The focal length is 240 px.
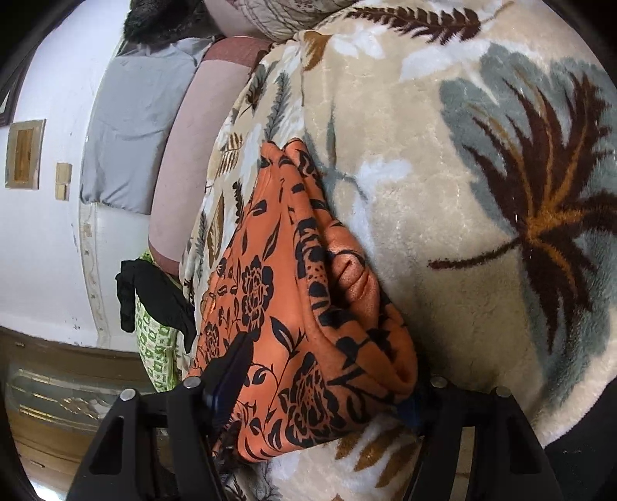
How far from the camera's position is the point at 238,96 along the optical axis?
452 millimetres

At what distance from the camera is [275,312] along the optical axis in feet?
0.55

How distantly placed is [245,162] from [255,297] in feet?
1.00

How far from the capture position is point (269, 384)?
0.17m

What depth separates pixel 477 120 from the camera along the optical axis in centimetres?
7.3

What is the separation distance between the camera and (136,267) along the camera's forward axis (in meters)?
0.72

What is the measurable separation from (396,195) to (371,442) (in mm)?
142

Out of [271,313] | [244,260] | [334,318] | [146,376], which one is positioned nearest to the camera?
[334,318]

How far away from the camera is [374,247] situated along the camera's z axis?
4.99 inches

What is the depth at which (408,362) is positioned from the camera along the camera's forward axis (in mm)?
85

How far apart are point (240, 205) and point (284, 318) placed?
0.922 ft

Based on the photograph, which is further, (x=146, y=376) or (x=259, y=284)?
(x=146, y=376)

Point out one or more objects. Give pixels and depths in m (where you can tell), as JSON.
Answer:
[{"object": "white painted wall", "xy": [42, 250]}, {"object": "grey cushion", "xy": [135, 126], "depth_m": 0.489}]

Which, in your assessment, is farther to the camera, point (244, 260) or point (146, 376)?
point (146, 376)

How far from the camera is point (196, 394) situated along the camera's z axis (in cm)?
7.0

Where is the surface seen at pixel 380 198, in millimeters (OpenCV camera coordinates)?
(38, -40, 124)

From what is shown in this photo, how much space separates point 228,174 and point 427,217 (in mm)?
480

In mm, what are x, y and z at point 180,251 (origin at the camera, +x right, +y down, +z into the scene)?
(-425, -62, 679)
